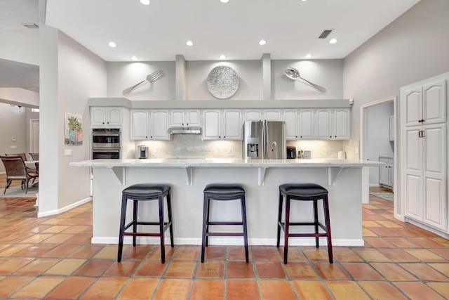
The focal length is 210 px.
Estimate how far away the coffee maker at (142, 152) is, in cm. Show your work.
Opposite edges: (142, 145), (142, 158)
Physical size ~ 32.3 cm
Size in the image = 158 - 145 = 13 px
Depth = focal length * physical size / size in the image = 210 * 32.3 / 13 = 521.8 cm
